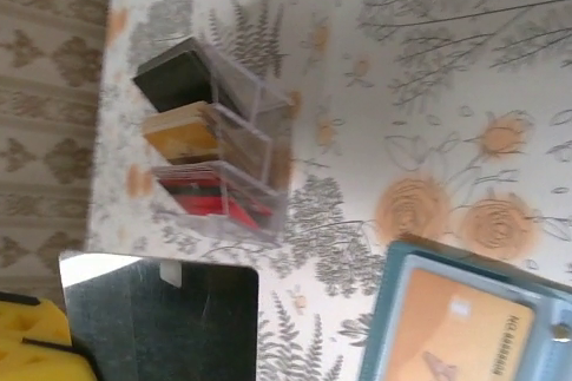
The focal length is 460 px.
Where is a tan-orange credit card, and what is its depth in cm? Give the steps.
Pixel: (459, 337)
Opposite edges: (395, 331), (517, 369)
Span in pixels = sqrt((517 - 395)**2 + (369 - 331)**2) = 128 px
True span ~ 5.4 cm
Depth = focal length * true span / span in pixels = 460 * 5.4 / 128 = 19.4 cm
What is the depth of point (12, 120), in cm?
62.6
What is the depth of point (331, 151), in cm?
26.9
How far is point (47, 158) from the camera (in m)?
0.663
